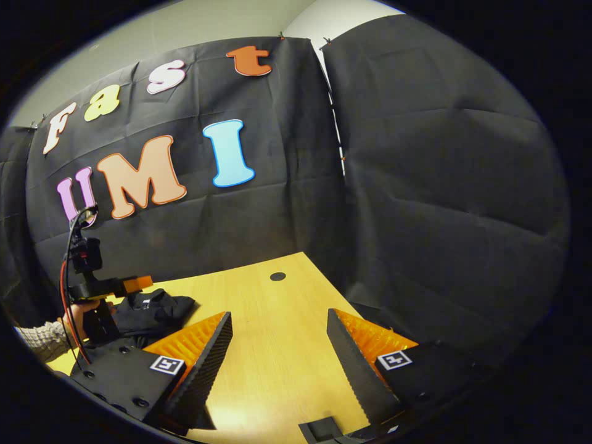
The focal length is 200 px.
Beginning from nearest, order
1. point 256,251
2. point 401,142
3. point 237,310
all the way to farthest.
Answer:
1. point 237,310
2. point 401,142
3. point 256,251

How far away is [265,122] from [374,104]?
46.1cm

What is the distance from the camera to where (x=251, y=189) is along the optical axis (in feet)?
2.545

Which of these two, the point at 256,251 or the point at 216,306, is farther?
the point at 256,251

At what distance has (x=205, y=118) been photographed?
2.177 ft

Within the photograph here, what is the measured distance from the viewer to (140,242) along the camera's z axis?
662 mm

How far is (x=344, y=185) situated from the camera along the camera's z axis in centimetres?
93.3

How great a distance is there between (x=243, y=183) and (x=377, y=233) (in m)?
0.626

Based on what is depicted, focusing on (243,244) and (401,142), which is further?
(243,244)

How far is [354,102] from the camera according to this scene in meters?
0.746

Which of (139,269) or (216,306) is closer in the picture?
(216,306)

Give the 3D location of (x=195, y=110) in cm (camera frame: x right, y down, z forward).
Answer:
(-38.0, -52.9, 63.8)

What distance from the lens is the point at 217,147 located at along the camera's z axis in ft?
2.315

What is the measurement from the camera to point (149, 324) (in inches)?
13.71

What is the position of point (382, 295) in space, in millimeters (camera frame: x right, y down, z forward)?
(449, 403, 909)

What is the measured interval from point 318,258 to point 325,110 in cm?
80.2

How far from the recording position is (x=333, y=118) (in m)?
0.849

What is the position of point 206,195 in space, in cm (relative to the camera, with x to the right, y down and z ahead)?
(-34.0, -12.2, 72.6)

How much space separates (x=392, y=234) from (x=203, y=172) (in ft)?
2.655

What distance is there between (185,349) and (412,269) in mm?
862

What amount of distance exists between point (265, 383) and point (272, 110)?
3.248 feet

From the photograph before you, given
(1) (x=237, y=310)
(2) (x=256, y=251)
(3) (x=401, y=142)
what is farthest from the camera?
(2) (x=256, y=251)

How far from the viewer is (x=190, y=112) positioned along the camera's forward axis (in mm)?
633
